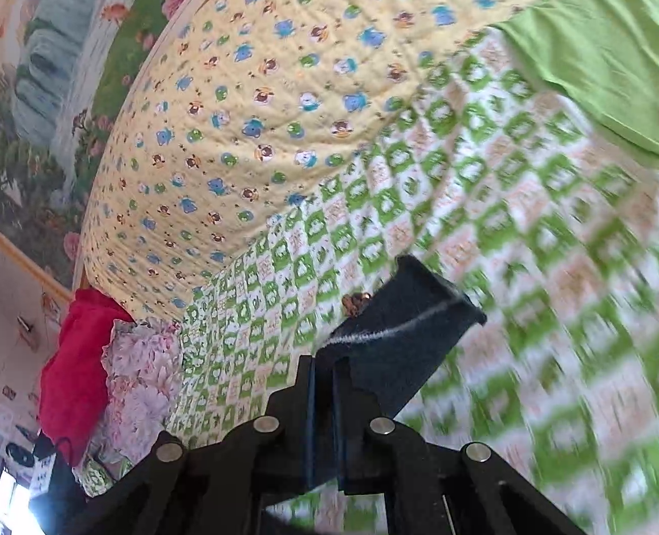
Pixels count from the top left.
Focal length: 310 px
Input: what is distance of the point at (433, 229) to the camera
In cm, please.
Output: ~31.1 cm.
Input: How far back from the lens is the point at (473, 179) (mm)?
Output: ~292 mm.
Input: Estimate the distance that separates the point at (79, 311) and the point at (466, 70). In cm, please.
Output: ~106.9 cm.
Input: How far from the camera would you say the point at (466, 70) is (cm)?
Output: ~29.6 cm.
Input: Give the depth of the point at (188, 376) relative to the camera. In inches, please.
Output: ~25.2 in.
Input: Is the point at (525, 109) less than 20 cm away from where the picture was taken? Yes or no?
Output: No.
